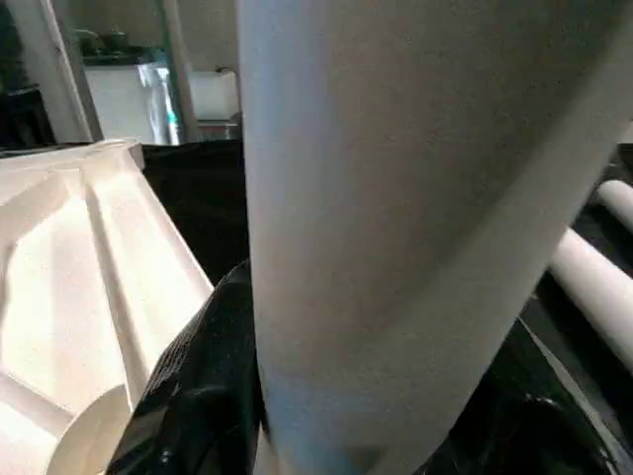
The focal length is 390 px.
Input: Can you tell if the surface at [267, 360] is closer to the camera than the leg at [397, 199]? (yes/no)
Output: no
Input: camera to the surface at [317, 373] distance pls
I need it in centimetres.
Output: Seen from the camera, the surface at [317, 373] lies at a depth of 6.4 cm.
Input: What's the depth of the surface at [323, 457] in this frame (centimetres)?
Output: Measured from the camera, the surface at [323, 457] is 7.2 cm away.
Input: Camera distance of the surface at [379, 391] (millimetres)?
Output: Seen from the camera, the surface at [379, 391] lies at a depth of 63 mm.
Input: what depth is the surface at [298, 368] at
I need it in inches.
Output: Relative to the camera, the surface at [298, 368] sits at a depth of 2.6 in.
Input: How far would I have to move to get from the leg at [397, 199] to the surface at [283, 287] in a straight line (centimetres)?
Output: distance from the leg at [397, 199] to the surface at [283, 287] is roughly 2.3 cm
